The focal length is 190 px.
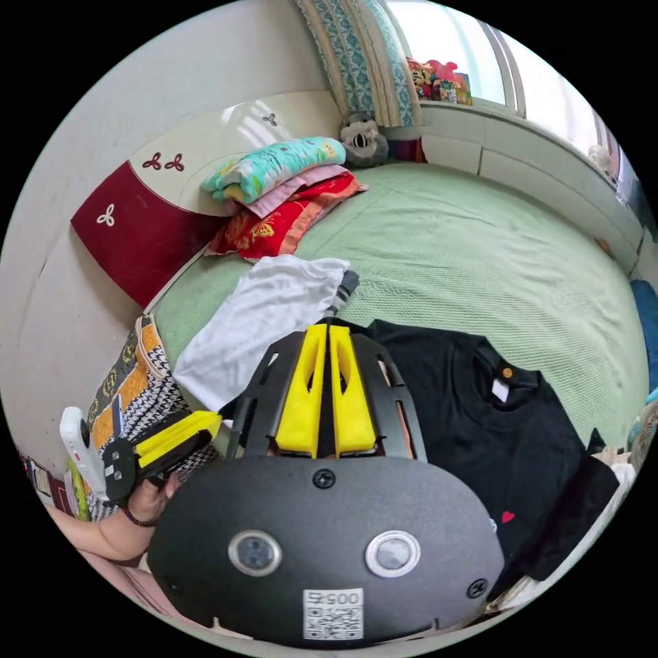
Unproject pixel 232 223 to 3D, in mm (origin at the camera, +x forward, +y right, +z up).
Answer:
(640, -400, 444)

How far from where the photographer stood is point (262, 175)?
17.42 inches

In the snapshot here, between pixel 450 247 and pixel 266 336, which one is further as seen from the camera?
pixel 450 247

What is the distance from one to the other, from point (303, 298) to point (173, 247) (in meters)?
0.67

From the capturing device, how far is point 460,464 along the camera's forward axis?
207 millimetres

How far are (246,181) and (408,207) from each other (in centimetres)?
54.6

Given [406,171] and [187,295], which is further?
[406,171]

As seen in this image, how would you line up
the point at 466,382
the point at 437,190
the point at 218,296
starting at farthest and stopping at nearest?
the point at 437,190 → the point at 218,296 → the point at 466,382

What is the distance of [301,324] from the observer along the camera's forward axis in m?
0.32

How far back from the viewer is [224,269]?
604 millimetres

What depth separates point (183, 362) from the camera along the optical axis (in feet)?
1.14

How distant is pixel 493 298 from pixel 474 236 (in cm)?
25.6

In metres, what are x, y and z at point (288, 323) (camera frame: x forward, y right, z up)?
(0.339, -0.077, 0.017)

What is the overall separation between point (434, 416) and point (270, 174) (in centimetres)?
73.8

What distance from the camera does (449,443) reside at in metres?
0.23

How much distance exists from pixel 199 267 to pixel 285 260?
504 millimetres

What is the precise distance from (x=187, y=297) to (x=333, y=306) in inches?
22.48

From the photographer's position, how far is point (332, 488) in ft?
0.14

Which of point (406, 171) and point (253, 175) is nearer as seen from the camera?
point (253, 175)

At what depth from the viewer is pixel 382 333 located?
338 mm

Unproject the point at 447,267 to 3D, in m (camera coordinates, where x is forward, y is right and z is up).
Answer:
(0.388, 0.274, 0.154)

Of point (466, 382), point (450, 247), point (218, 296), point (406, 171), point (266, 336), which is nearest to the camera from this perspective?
point (466, 382)

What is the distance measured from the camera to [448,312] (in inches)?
13.00
